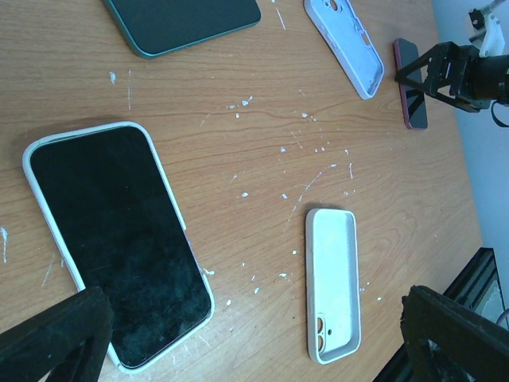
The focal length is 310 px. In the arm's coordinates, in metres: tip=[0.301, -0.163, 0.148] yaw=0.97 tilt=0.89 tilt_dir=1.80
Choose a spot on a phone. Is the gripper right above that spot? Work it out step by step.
Phone: at (98, 181)
Spot straight below the gripper: (124, 277)
Gap right in the picture ≈ -0.020 m
Gap up in the picture ≈ 0.058 m
Picture right, in the arm's axes = (cos(yaw), sin(yaw)) = (cos(0.97), sin(0.97)) = (0.565, 0.825)
Picture up, in the arm's axes = (-sin(yaw), cos(yaw)) = (-0.825, 0.565)
Move = gap right × picture right + gap up × picture up = -0.020 × (0.565, 0.825) + 0.058 × (-0.825, 0.565) = (-0.059, 0.016) m
New position = tip + move = (0.301, -0.163) + (-0.059, 0.016) = (0.242, -0.147) m
Distance to move = √((-0.059)² + 0.016²) = 0.061 m
Lined up (within 0.02 m)? 0.061 ≥ 0.02, so no
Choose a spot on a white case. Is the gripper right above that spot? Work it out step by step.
White case: at (59, 137)
Spot straight below the gripper: (124, 277)
Gap right in the picture ≈ -0.043 m
Gap up in the picture ≈ 0.081 m
Picture right, in the arm's axes = (cos(yaw), sin(yaw)) = (cos(0.97), sin(0.97)) = (0.565, 0.825)
Picture up, in the arm's axes = (-sin(yaw), cos(yaw)) = (-0.825, 0.565)
Move = gap right × picture right + gap up × picture up = -0.043 × (0.565, 0.825) + 0.081 × (-0.825, 0.565) = (-0.091, 0.010) m
New position = tip + move = (0.301, -0.163) + (-0.091, 0.010) = (0.210, -0.153) m
Distance to move = √((-0.091)² + 0.010²) = 0.092 m
Lined up (within 0.02 m)? 0.092 ≥ 0.02, so no
